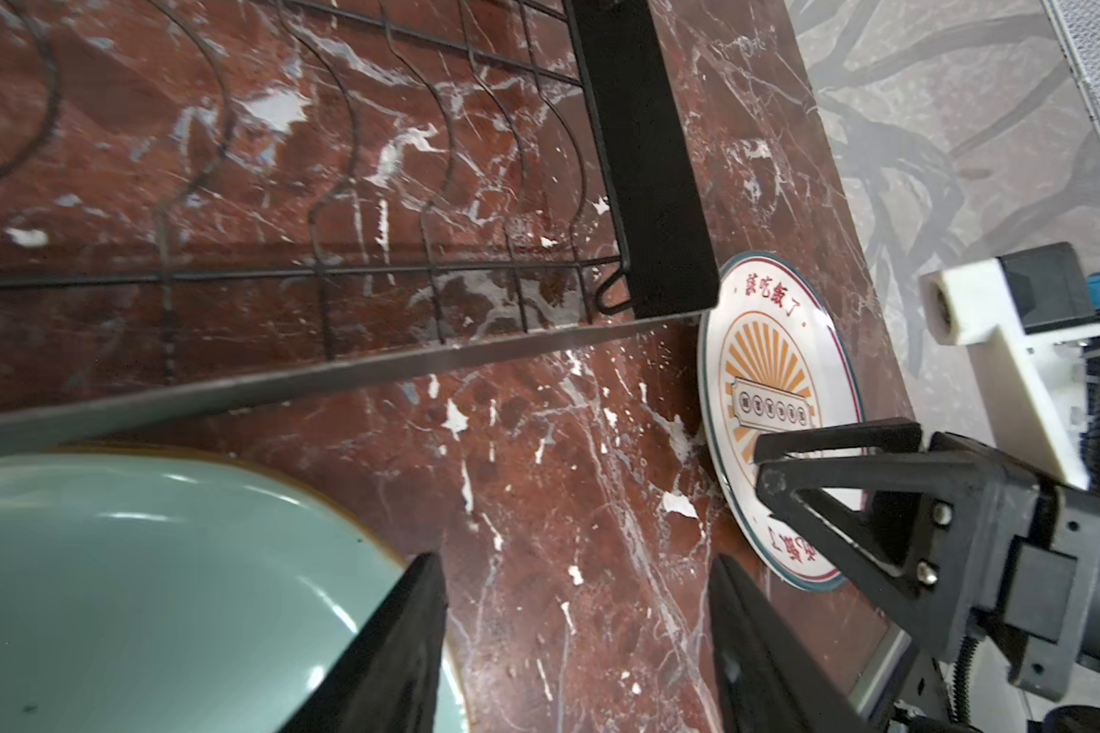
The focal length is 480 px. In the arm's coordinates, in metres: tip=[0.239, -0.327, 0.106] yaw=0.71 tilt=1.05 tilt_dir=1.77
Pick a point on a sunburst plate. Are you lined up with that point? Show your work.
Sunburst plate: at (768, 359)
Spot straight below the gripper: (399, 556)
Gap right in the picture ≈ 0.246 m
Gap up in the picture ≈ 0.109 m
Picture right, in the arm's axes = (cos(yaw), sin(yaw)) = (cos(0.71), sin(0.71)) = (0.758, 0.652)
Picture up, in the arm's axes = (-sin(yaw), cos(yaw)) = (-0.652, 0.758)
Move = gap right × picture right + gap up × picture up = 0.246 × (0.758, 0.652) + 0.109 × (-0.652, 0.758) = (0.115, 0.243) m
New position = tip + move = (0.239, -0.327) + (0.115, 0.243) = (0.354, -0.084) m
Distance to move = √(0.115² + 0.243²) = 0.269 m
Lined up (within 0.02 m)? 0.269 ≥ 0.02, so no
